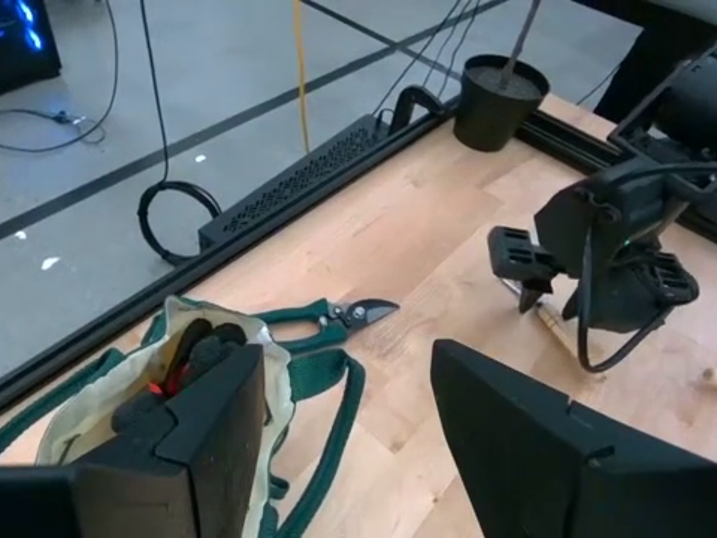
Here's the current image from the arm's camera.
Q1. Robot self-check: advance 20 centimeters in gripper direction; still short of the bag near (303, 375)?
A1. no

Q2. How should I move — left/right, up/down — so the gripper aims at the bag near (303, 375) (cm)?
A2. 0.8 left, 10.6 down

